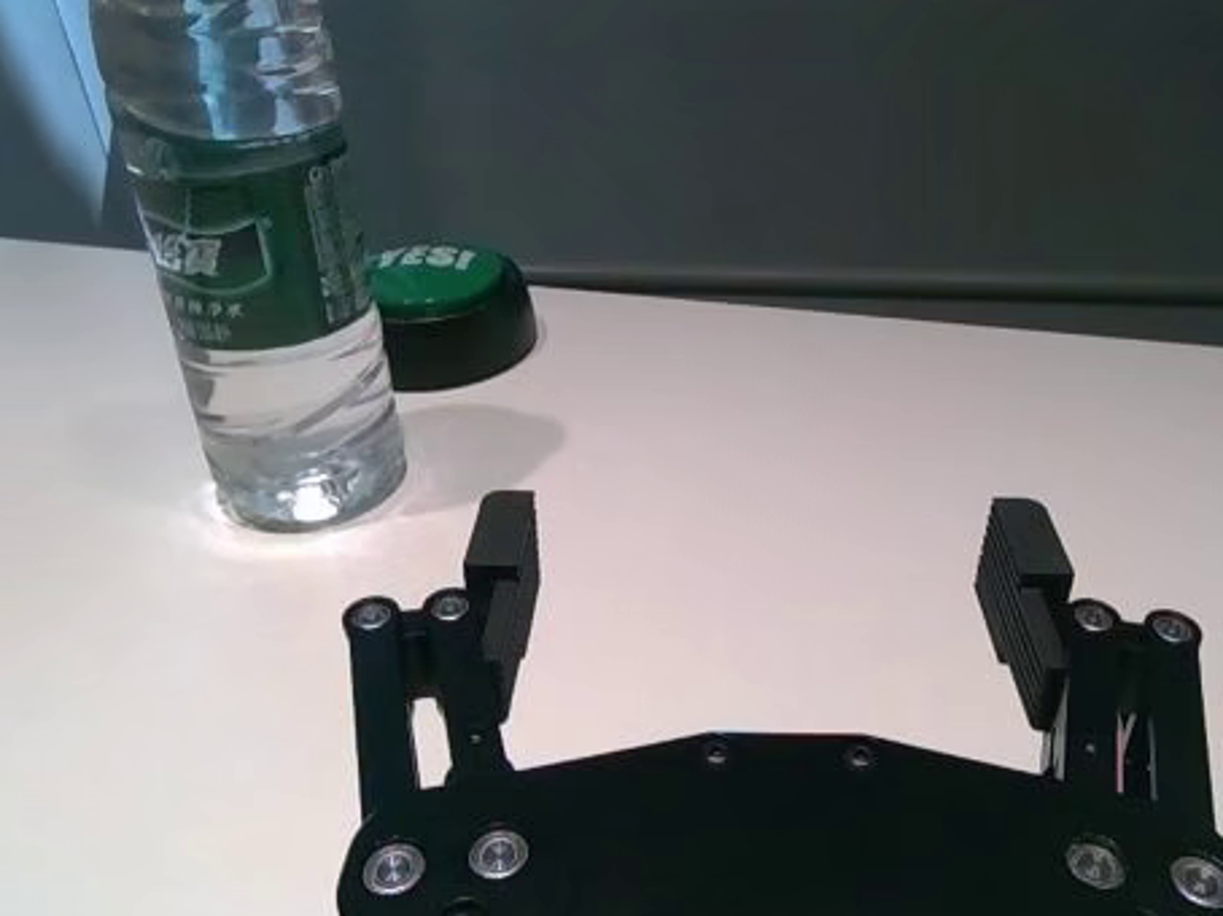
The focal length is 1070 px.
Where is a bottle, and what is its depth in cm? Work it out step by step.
Pixel: (208, 30)
Edges: (133, 186), (343, 136)
Apparent size = √((343 - 133)² + (186 - 136)²) = 216 px
Actual size ≈ 5.6 cm
Depth = focal length · actual size / apparent size = 1070 · 5.6 / 216 = 27.7 cm
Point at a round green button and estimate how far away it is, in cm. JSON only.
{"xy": [418, 281], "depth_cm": 42.8}
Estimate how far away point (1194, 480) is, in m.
0.370
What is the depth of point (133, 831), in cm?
24.4
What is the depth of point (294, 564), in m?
0.328
